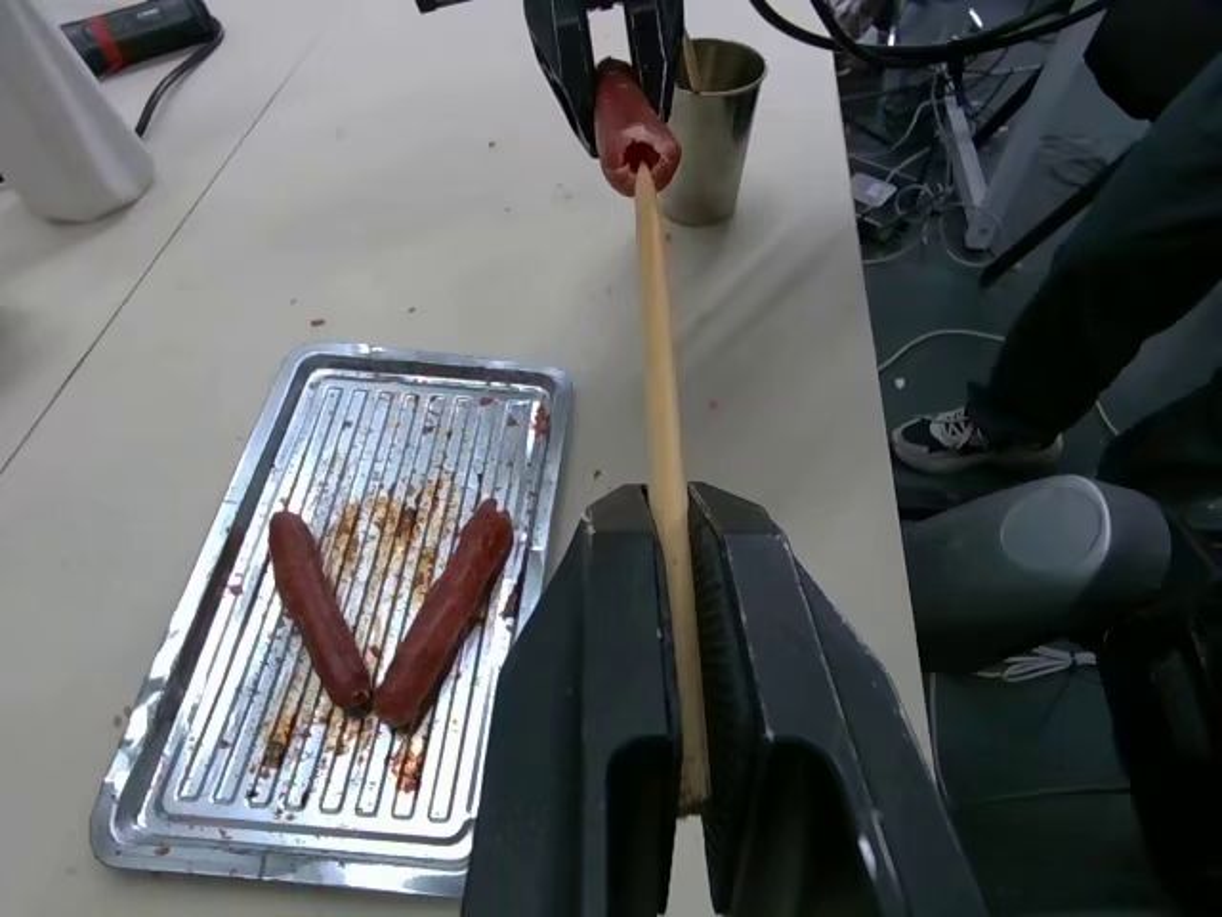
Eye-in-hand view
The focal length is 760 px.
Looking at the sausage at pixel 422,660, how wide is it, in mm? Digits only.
19
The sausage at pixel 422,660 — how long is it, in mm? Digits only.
88
